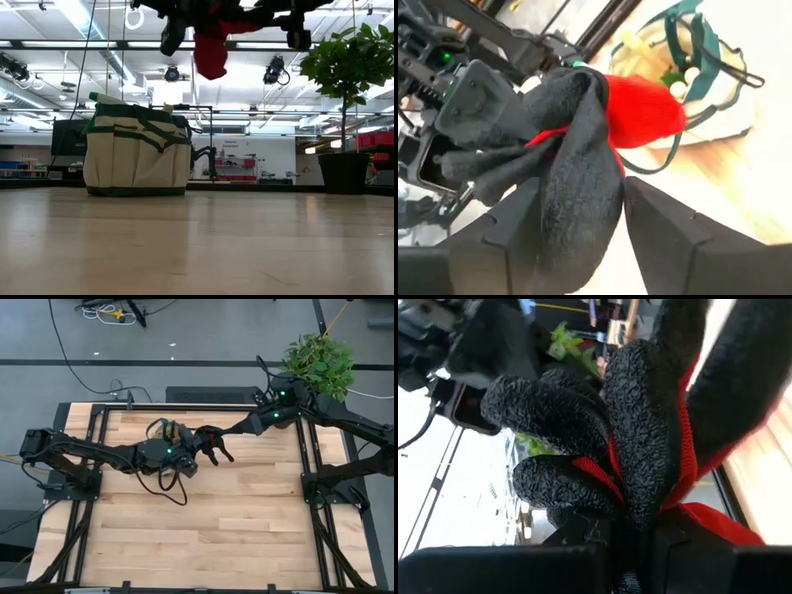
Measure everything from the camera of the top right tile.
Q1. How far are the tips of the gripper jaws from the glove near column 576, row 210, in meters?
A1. 0.012 m

